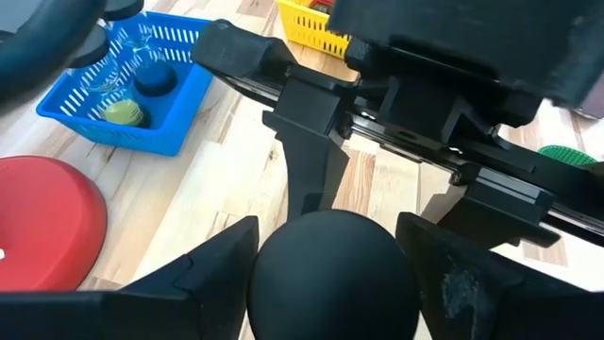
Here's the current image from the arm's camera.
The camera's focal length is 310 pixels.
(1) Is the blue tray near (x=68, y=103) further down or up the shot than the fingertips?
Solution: up
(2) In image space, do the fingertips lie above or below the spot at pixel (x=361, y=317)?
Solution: above
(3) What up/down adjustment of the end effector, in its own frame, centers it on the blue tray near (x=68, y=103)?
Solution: up: 2.2cm
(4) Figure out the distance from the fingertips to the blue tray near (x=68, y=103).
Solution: ~28.3cm
